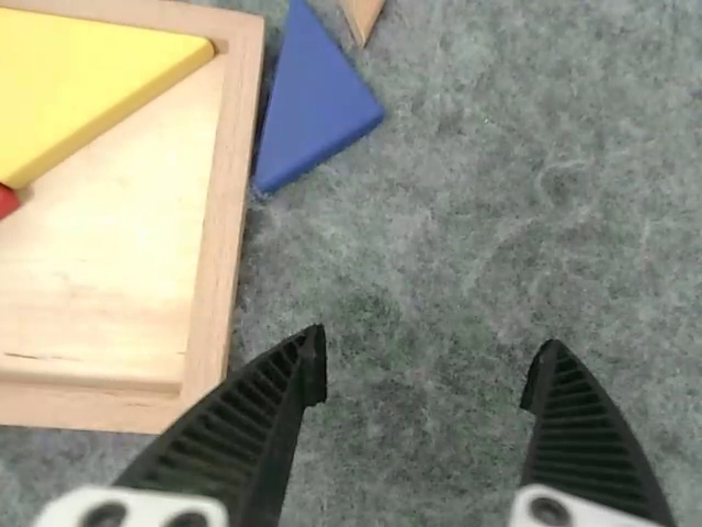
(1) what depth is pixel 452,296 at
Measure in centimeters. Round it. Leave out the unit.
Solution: 15
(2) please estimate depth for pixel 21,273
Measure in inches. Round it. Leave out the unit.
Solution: 5
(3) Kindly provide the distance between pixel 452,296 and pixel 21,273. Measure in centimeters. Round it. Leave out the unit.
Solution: 12
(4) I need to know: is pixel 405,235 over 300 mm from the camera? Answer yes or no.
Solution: no
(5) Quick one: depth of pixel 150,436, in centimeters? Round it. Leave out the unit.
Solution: 14
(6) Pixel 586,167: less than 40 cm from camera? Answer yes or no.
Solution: yes
